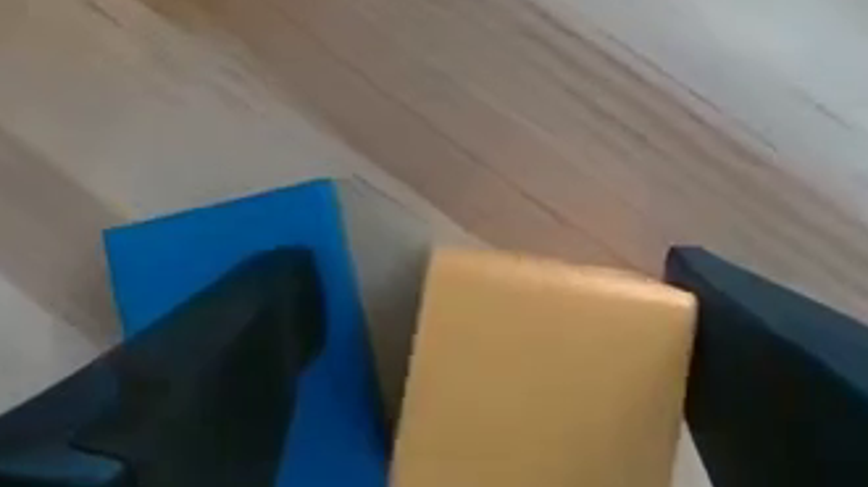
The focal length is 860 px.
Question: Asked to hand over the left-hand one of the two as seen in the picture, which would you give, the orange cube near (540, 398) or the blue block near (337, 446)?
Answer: The blue block

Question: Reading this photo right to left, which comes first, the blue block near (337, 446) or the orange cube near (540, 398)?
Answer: The orange cube

